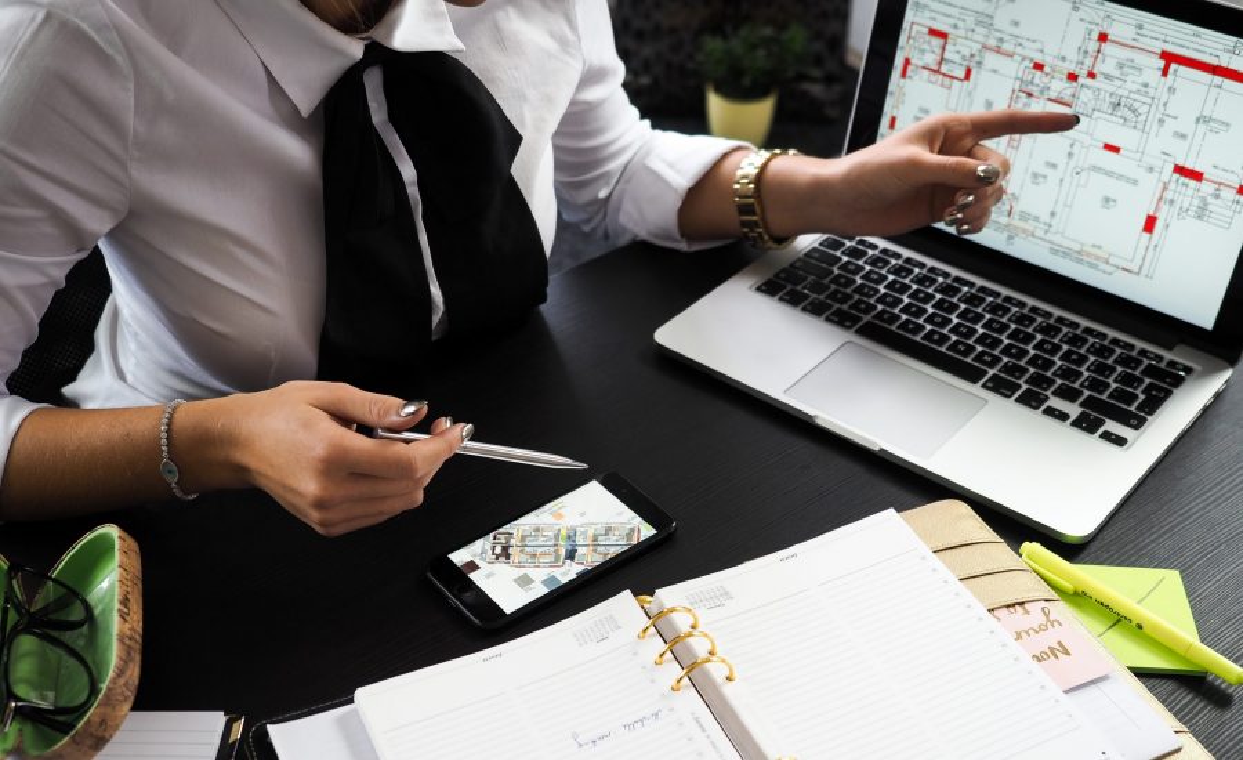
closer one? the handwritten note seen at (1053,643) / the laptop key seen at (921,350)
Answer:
Pretty sure it's the handwritten note.
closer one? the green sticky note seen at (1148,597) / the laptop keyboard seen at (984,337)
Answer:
Pretty sure it's the green sticky note.
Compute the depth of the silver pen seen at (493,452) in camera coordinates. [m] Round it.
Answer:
Approximately 0.94 metres.
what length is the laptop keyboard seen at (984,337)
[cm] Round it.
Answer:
Roughly 25 centimetres.
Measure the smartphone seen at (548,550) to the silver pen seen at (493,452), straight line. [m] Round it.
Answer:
roughly 0.06 metres
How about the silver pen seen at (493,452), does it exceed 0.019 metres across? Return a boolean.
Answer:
False
